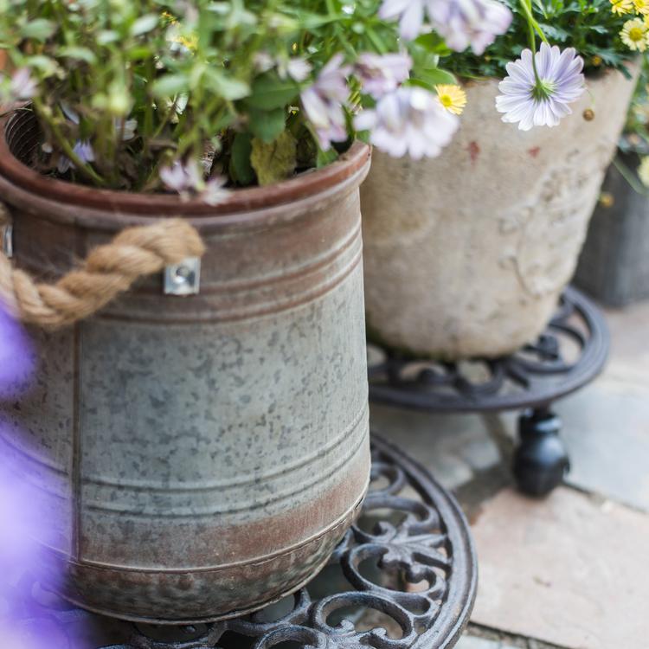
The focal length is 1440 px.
Given the spot at (23, 125) and the stone planter @ (485, 225), return the one farther from the camera. Answer: stone planter @ (485, 225)
Judging by depth only, is the plant stand foot nearer to the viewer than the spot at (350, 357)? (yes/no) Answer: No.
Need the camera-distance difference: the spot at (411, 278) minus the blurred purple flower @ (408, 124). (in m) Answer: 0.345
how far apart the blurred purple flower @ (408, 124) and the spot at (350, 357)
(in m) Answer: 0.162
How much distance separates the camera from the spot at (3, 355)? (in m) Answer: 0.844
